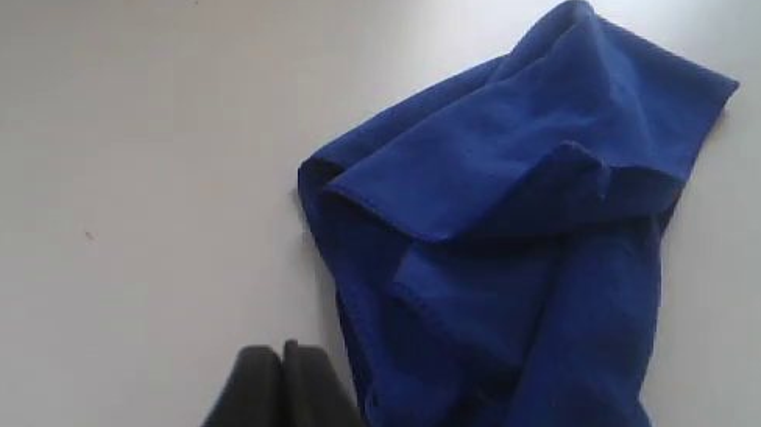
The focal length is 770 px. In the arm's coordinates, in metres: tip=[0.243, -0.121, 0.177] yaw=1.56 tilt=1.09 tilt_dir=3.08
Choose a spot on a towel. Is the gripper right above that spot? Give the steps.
Towel: at (521, 248)
Spot straight below the gripper: below the picture
Gap right in the picture ≈ 0.123 m
Gap up in the picture ≈ 0.151 m
Picture right, in the arm's axes = (cos(yaw), sin(yaw)) = (cos(1.56), sin(1.56)) = (0.011, 1.000)
Picture up, in the arm's axes = (-sin(yaw), cos(yaw)) = (-1.000, 0.011)
Move = gap right × picture right + gap up × picture up = 0.123 × (0.011, 1.000) + 0.151 × (-1.000, 0.011) = (-0.150, 0.125) m
Target = tip + move = (0.243, -0.121) + (-0.150, 0.125) = (0.093, 0.004) m
Length of the move = √((-0.150)² + 0.125²) = 0.195 m
Lined up (within 0.02 m)? 0.195 ≥ 0.02, so no
